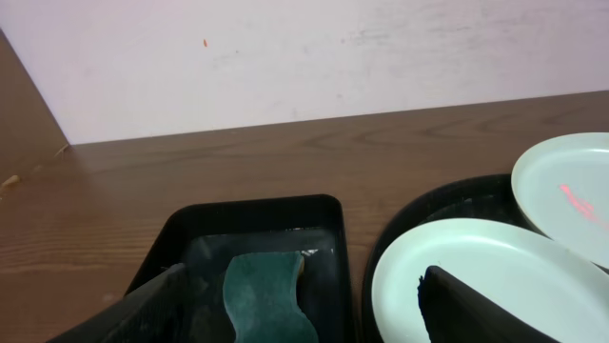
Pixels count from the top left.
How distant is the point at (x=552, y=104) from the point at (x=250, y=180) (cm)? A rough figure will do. 55
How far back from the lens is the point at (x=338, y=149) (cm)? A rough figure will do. 50
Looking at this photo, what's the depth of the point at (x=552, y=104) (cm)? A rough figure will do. 55
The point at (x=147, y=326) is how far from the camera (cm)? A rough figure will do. 7
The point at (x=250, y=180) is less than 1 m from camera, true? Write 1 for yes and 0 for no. 1
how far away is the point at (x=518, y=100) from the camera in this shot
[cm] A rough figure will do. 58
